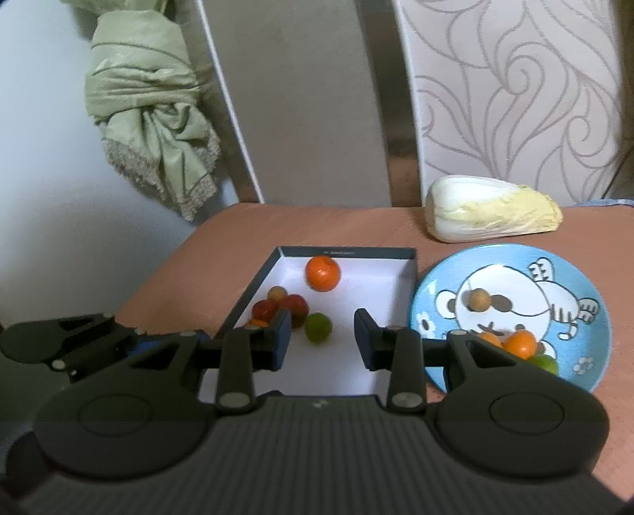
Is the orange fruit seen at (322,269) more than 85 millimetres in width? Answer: No.
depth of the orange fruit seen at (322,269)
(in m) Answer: Roughly 0.325 metres from the viewpoint.
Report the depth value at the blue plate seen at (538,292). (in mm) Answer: Maybe 251 millimetres.
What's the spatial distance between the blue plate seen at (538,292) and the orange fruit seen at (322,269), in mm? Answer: About 245 millimetres.
